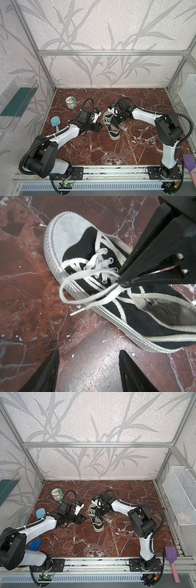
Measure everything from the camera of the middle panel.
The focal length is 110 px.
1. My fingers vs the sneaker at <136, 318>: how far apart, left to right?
5.7 cm to the right, roughly.
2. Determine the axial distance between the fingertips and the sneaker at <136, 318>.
4.3 cm along the approach axis.
